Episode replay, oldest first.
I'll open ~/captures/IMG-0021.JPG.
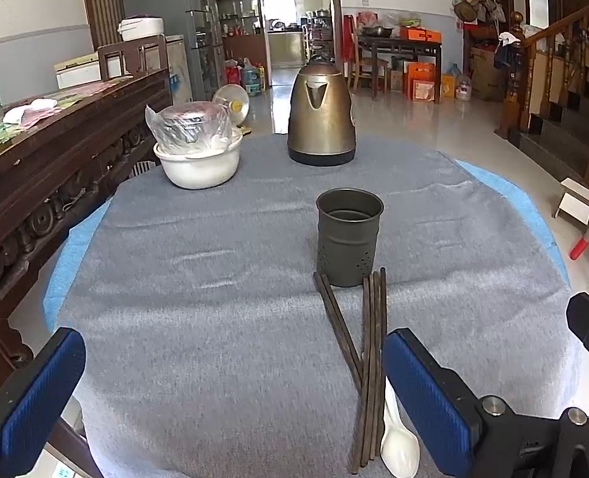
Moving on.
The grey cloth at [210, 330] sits 365 millimeters from the camera.
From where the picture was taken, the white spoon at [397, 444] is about 254 millimeters away.
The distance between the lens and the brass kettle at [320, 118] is 675 millimeters.
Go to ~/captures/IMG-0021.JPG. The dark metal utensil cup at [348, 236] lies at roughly 387 millimeters from the camera.
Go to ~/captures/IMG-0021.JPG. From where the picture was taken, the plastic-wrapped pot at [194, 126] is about 589 millimeters away.
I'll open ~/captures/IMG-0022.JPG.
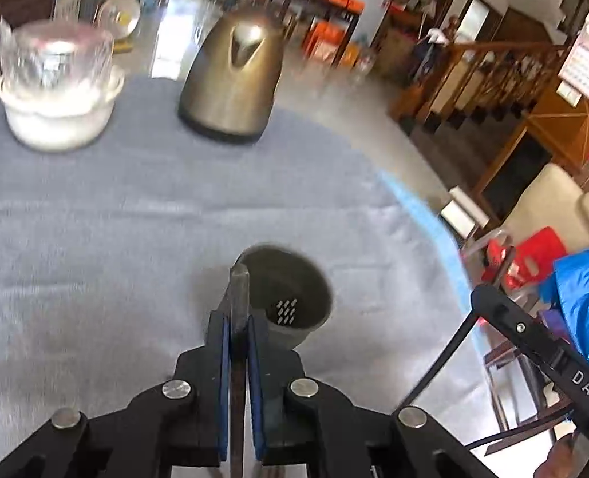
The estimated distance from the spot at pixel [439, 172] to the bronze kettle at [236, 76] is 2452 millimeters.
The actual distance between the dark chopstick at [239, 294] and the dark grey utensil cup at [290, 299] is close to 168 millimeters.
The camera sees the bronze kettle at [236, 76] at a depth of 463 millimeters.
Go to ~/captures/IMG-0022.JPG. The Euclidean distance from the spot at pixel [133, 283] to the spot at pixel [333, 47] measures 4119 millimeters.
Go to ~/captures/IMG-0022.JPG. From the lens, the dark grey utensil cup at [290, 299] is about 291 millimeters away.
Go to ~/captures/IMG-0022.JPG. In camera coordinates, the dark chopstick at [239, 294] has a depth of 126 millimeters.
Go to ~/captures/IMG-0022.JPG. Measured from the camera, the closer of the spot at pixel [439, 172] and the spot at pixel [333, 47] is the spot at pixel [439, 172].
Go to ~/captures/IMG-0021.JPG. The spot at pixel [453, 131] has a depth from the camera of 2842 millimeters.
